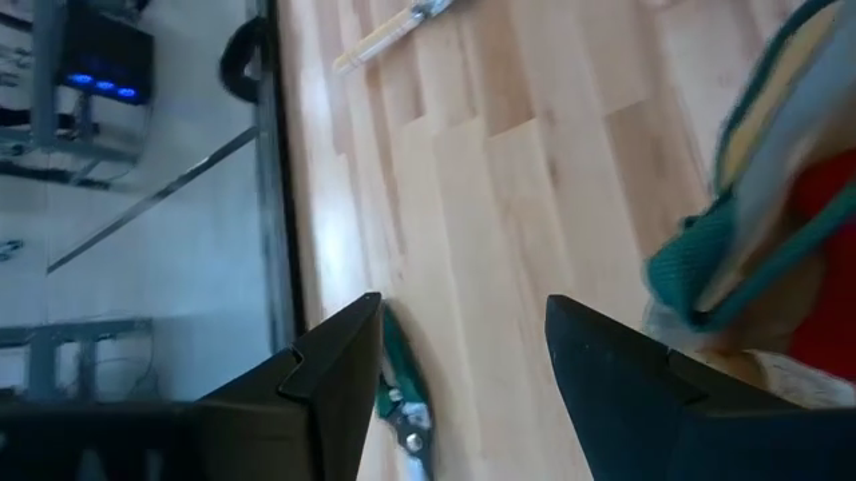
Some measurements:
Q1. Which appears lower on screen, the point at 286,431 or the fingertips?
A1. The point at 286,431.

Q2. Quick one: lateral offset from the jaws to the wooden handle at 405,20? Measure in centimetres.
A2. 3.5 cm left.

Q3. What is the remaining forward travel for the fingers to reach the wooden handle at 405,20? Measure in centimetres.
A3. Roughly 34.7 cm.

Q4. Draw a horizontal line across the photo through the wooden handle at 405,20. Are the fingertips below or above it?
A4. Below.

